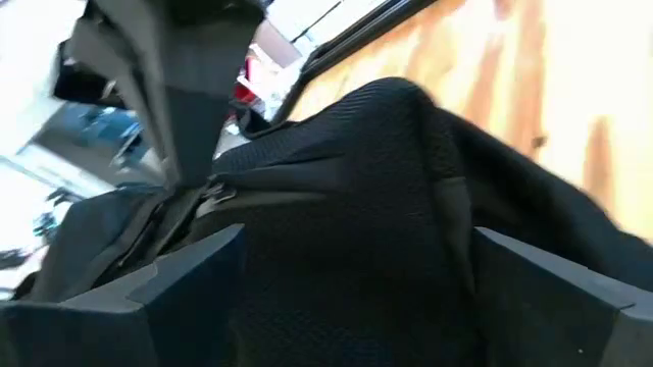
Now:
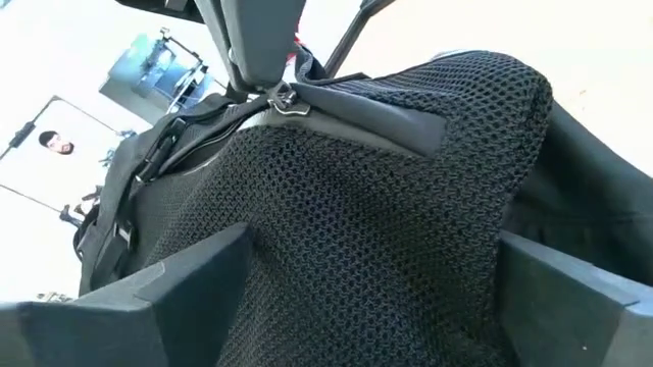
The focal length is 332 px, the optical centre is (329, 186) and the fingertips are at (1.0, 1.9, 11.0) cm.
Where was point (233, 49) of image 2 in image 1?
[167, 159]
